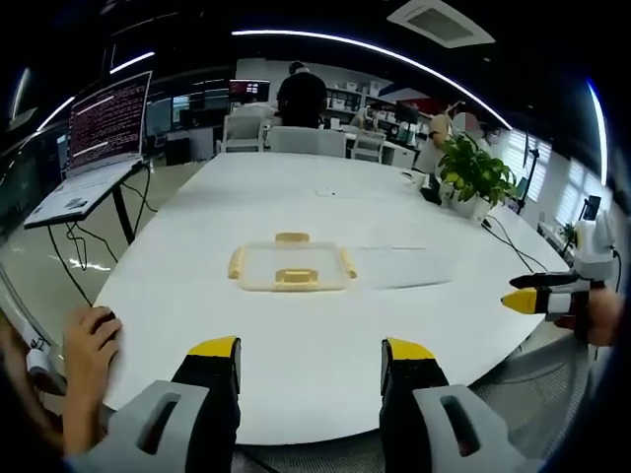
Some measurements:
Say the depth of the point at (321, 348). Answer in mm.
230 millimeters
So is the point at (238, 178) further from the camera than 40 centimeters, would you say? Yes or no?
yes
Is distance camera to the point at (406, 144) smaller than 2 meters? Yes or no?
no
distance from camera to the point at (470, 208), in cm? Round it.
64 centimeters
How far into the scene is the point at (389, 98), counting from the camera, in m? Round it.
4.78 meters
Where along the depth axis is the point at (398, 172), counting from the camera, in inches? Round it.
42 inches
